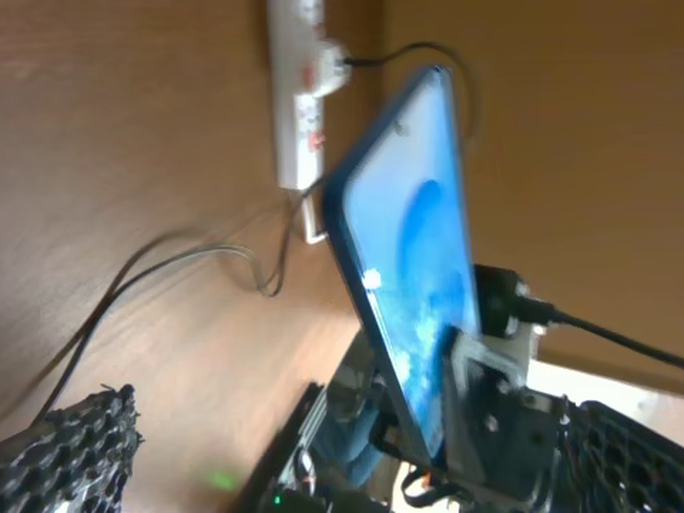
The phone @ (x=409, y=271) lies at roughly 15.2 cm from the camera.
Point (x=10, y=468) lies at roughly 6.5 cm from the camera.
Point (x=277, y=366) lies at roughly 58.2 cm from the camera.
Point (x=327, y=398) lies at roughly 75.0 cm from the camera.
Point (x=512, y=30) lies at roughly 69.8 cm from the camera.
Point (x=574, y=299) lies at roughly 82.6 cm from the camera.
